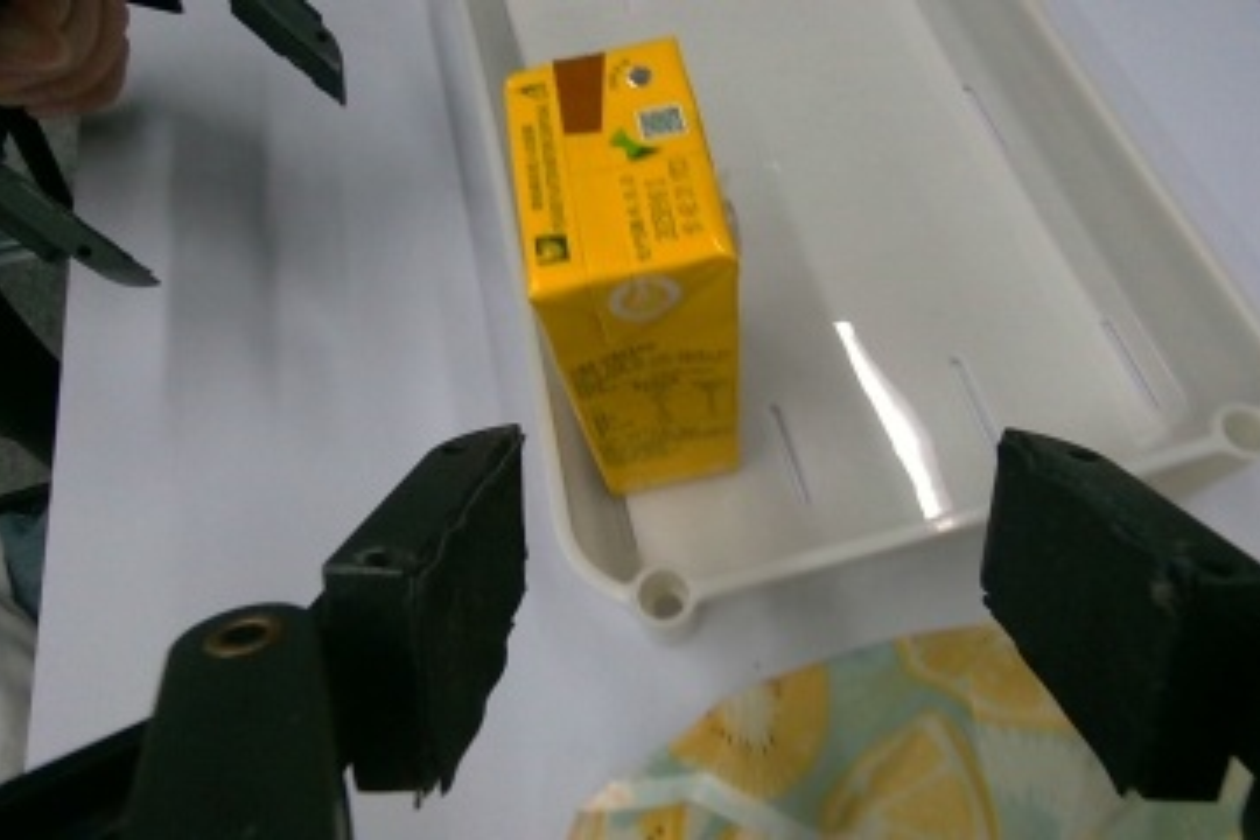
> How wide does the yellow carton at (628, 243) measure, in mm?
39 millimetres
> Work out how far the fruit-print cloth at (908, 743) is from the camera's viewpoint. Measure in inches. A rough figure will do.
6 inches
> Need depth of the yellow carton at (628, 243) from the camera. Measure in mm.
147 millimetres
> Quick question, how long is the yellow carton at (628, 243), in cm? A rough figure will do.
11 centimetres
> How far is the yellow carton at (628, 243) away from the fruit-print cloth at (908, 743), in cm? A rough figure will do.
11 centimetres
